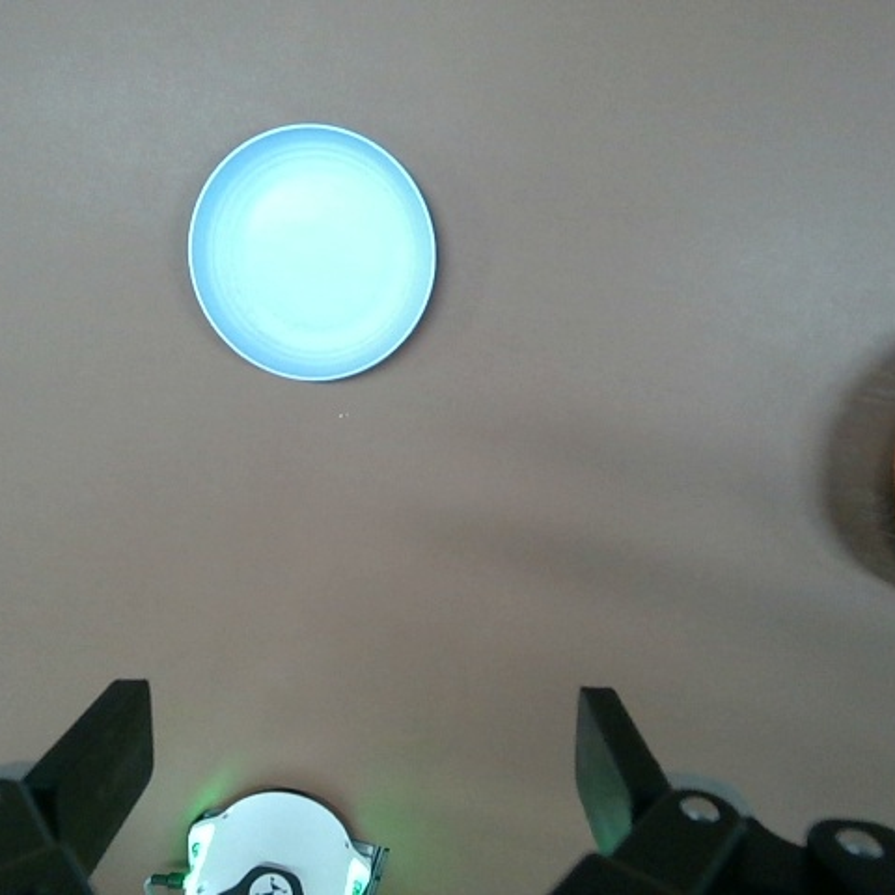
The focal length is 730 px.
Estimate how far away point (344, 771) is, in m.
0.719
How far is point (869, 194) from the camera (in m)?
0.580
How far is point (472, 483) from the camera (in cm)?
64.7
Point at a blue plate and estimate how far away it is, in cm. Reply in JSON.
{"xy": [312, 228], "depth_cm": 59.5}
